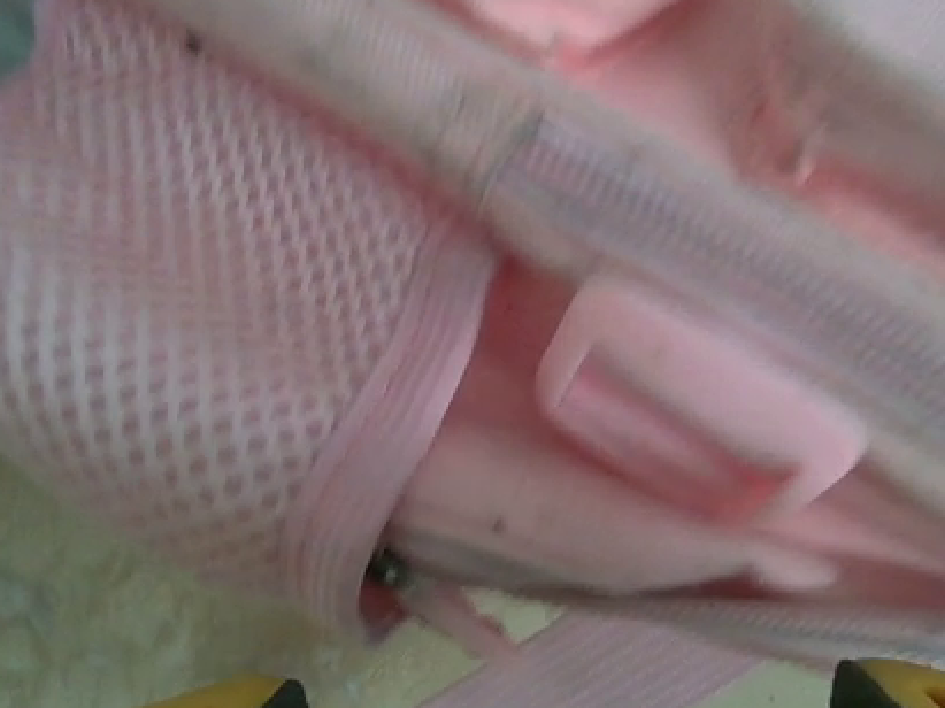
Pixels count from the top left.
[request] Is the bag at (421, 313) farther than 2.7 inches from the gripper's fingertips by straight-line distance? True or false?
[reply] false
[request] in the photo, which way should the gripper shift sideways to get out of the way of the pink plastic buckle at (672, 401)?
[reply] left
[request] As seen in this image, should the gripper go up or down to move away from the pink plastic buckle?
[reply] down
